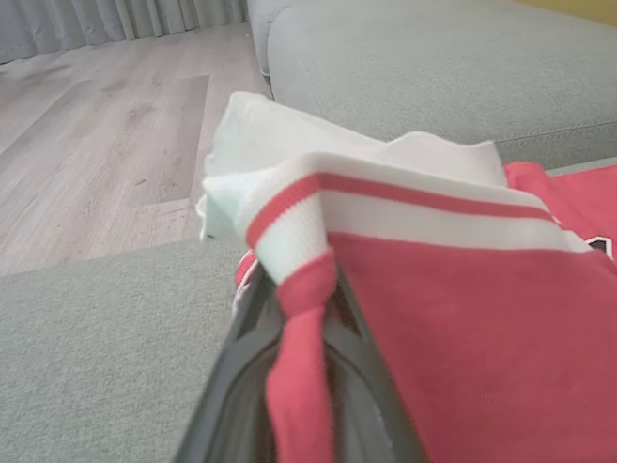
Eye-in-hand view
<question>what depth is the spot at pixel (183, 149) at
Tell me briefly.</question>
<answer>4.6 feet from the camera.</answer>
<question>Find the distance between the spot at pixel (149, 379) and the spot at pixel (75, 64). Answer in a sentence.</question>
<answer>That's roughly 10.1 feet.</answer>
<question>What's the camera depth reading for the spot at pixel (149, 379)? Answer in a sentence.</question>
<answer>I'd say 0.7 feet.</answer>
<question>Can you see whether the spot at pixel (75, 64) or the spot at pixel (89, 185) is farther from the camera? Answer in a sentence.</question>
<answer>My answer is the spot at pixel (75, 64).</answer>
